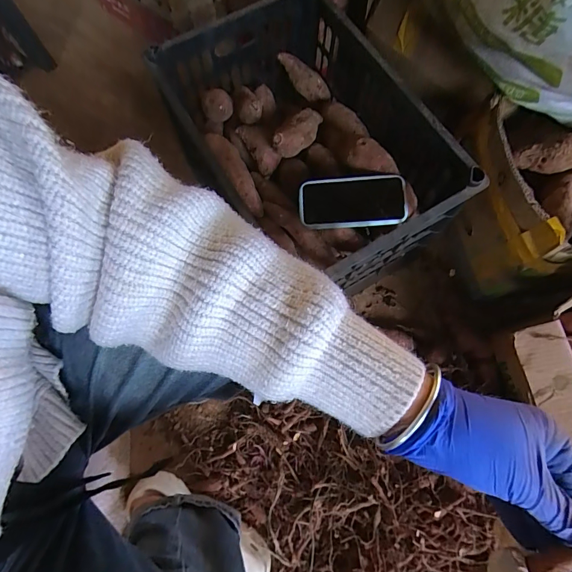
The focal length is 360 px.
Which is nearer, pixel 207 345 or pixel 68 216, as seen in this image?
pixel 68 216

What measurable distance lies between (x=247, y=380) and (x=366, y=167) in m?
0.477

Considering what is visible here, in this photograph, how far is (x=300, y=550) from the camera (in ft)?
1.992

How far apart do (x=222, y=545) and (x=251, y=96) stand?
2.303 feet

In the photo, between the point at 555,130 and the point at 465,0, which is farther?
the point at 555,130

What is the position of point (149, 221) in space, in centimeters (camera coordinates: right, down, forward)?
(-8.0, -3.8, 21.4)

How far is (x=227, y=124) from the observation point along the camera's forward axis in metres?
0.710

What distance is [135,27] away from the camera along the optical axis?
37.22 inches

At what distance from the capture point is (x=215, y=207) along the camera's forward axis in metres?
0.256

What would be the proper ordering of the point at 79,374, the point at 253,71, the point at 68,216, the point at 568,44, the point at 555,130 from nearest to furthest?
the point at 68,216 < the point at 79,374 < the point at 568,44 < the point at 555,130 < the point at 253,71

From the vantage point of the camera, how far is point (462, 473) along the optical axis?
0.687 ft

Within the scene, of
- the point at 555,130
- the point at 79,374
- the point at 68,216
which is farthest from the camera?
the point at 555,130

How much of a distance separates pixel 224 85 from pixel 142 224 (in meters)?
0.602

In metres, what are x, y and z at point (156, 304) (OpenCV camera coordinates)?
(-0.084, 0.012, 0.235)

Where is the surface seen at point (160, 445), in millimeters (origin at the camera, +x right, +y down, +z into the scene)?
(-236, 301, 685)

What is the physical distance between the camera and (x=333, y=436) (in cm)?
64.9

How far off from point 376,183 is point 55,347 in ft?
1.640

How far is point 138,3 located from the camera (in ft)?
2.916

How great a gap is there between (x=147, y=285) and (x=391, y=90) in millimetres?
570

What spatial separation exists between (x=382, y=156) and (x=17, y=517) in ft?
2.100

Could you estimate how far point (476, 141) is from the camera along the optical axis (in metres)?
0.670

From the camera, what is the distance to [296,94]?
780 millimetres

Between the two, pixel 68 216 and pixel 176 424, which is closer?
pixel 68 216
